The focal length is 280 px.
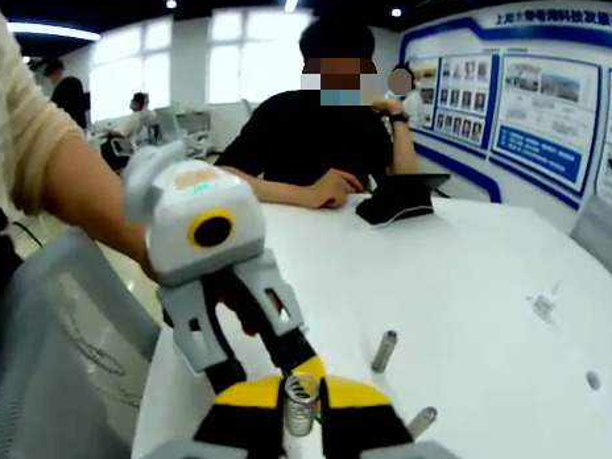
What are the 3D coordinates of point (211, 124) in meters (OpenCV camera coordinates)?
(-1.561, -1.769, 4.224)

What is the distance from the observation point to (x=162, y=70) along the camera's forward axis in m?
3.633

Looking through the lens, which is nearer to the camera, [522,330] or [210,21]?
[522,330]

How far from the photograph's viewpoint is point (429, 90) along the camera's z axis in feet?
10.591

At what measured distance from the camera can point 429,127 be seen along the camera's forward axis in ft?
11.006

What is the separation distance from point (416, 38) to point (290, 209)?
4317mm

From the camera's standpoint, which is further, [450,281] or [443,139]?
[443,139]

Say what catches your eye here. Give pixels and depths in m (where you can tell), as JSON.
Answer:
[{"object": "seated person", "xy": [326, 145], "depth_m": 0.717}, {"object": "spring", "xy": [300, 408]}]

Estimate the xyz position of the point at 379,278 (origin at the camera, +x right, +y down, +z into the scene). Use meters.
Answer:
(0.114, 0.076, 0.416)

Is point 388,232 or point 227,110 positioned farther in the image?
point 227,110

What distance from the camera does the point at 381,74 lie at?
4.076 m

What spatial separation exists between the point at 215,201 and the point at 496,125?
2957mm

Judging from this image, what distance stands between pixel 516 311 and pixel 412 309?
19.9 cm

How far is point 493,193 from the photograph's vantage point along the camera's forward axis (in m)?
2.306

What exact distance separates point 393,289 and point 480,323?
0.146 meters

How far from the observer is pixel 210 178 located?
148mm

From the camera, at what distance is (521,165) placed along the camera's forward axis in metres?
1.888

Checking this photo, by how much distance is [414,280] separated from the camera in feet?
1.369
